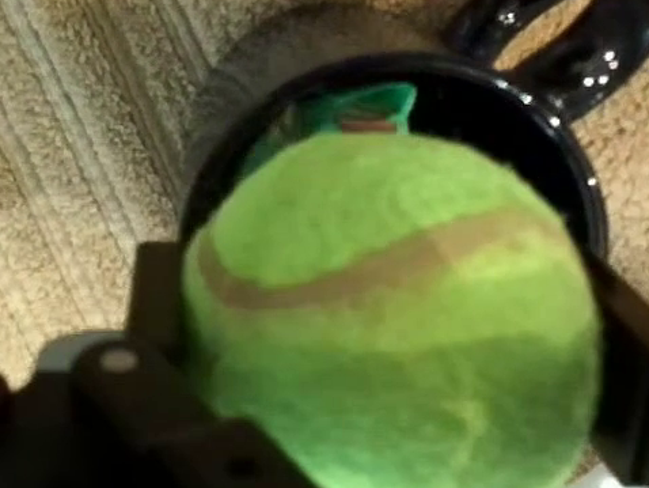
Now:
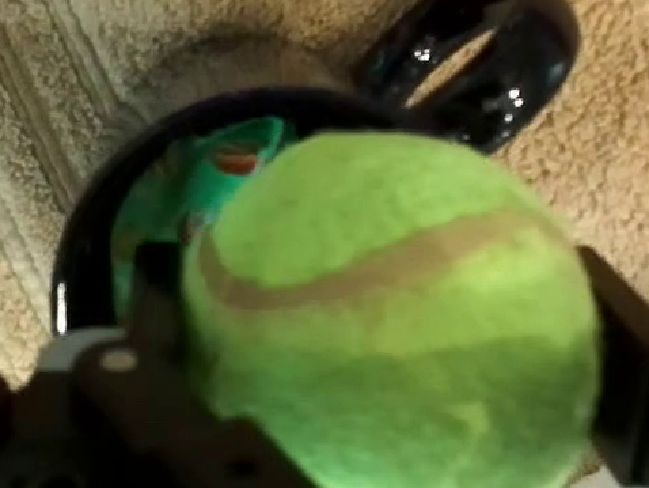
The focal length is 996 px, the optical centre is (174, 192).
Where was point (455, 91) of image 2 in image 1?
[555, 55]
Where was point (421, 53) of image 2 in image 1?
[505, 17]
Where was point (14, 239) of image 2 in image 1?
[111, 202]
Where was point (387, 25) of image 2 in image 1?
out of view
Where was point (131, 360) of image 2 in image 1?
on the gripper
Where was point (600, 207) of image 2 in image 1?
out of view
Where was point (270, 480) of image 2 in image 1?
on the gripper
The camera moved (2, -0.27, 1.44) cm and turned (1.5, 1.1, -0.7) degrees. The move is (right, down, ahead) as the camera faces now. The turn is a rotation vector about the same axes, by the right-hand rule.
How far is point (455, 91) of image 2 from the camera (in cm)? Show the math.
In image 1: (555, 55)
Lens distortion: small
With the camera's turn undone = (555, 55) rotated by (-1.5, -1.1, 0.7) degrees = (534, 87)
Disparity in x = 534 - 455 = 79 px
Pixels from centre = 534 - 174 = 360 px
Depth = (focal length * move right - pixels from centre * move ahead) / disparity = (996 * 2 - 360 * 1.44) / 79 = (1992 - 518.4) / 79 = 1473.6 / 79 = 18.7 cm
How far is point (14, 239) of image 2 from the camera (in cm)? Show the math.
In image 1: (111, 202)
Lens distortion: small
With the camera's turn undone = (111, 202) rotated by (-1.5, -1.1, 0.7) degrees = (91, 227)
Disparity in x = 91 - 14 = 77 px
Pixels from centre = 91 - 174 = -83 px
Depth = (focal length * move right - pixels from centre * move ahead) / disparity = (996 * 2 - (-83) * 1.44) / 77 = (1992 - (-119.52)) / 77 = 2111.52 / 77 = 27.4 cm
